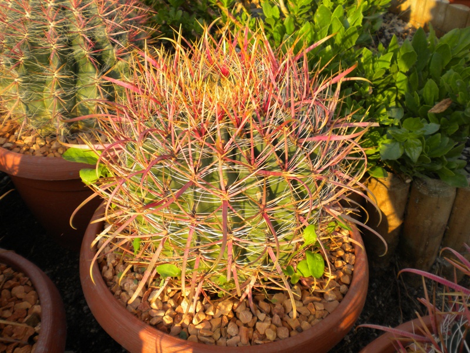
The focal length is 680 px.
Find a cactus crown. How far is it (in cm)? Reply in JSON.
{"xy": [225, 163], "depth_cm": 65.9}
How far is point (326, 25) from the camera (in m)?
0.928
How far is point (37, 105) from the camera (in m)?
0.931
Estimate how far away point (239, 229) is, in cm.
67.4
